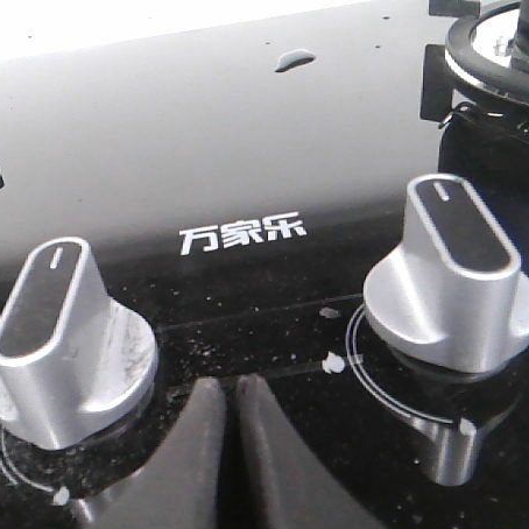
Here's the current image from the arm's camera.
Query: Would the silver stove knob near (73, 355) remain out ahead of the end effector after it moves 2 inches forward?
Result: Nope
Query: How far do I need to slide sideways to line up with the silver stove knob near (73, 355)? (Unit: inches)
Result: About 1.4 inches to the left.
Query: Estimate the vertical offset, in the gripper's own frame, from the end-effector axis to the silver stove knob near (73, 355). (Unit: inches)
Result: You need 0.2 inches up.
